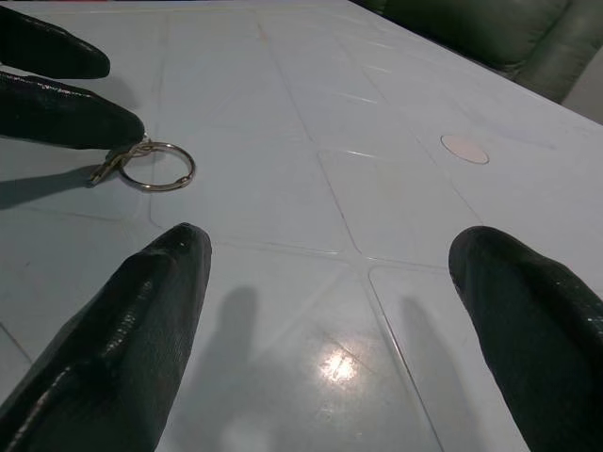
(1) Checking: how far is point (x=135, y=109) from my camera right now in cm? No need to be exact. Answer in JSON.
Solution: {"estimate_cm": 26}
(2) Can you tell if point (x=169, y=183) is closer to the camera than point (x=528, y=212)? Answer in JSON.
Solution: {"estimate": true}
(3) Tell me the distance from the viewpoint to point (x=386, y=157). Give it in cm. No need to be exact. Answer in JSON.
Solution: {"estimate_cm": 31}
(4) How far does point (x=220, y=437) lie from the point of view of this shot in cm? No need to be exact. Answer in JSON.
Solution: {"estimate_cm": 13}
